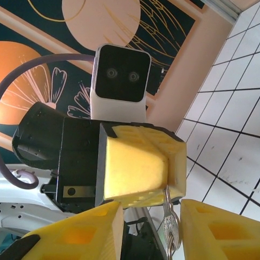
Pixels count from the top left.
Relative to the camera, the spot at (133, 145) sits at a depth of 11.2cm.
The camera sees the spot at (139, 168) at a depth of 10.6cm.
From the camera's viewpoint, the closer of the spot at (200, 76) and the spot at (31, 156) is the spot at (31, 156).
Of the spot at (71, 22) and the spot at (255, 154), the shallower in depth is the spot at (255, 154).
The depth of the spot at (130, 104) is 18.0cm.
